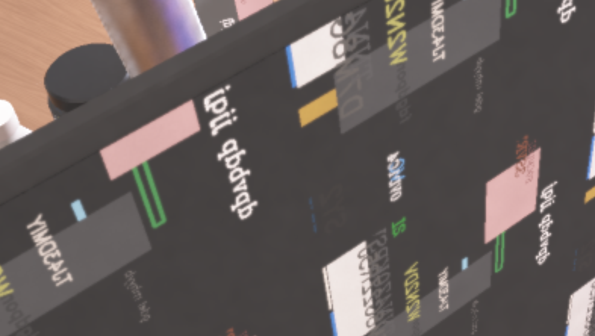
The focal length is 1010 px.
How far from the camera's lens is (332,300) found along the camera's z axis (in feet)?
1.149

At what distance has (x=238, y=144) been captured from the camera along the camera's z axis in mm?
278

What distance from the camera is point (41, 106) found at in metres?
0.975

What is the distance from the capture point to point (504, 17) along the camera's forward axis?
1.049 ft

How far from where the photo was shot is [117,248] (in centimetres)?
27.2
